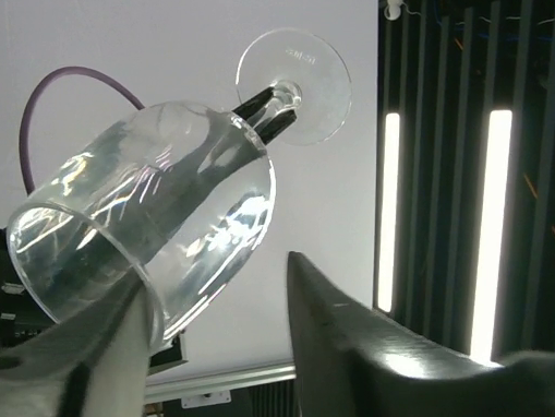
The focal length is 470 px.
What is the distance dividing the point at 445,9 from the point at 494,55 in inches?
15.63

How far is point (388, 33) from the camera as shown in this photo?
259.8cm

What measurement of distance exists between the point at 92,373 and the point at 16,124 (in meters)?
0.798

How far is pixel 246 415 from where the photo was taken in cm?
113.8

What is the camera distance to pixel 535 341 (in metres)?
1.938

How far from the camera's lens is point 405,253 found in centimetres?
263.1

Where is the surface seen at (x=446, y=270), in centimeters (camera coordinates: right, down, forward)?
(80.9, 29.7, 236.4)

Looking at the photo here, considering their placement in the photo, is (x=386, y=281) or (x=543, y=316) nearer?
(x=543, y=316)

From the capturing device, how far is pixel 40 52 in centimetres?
73.6

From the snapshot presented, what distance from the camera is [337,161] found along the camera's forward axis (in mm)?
970

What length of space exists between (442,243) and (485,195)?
0.376 metres

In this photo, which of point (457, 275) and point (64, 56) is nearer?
point (64, 56)

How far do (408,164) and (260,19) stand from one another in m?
1.857

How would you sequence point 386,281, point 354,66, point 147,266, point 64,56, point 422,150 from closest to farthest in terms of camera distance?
point 147,266 < point 64,56 < point 354,66 < point 422,150 < point 386,281

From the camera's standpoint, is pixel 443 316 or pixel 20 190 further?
pixel 443 316

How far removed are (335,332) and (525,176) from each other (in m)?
2.120

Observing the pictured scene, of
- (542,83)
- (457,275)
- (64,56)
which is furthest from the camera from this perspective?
(457,275)

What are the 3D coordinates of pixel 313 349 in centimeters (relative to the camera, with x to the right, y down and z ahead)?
(0.8, 3.1, 10.6)

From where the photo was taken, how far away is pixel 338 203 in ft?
3.237

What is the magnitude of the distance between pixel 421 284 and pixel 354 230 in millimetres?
1657

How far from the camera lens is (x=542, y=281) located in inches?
74.56

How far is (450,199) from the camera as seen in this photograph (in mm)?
2323

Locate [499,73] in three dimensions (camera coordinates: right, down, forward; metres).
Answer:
(0.909, -0.555, 2.013)
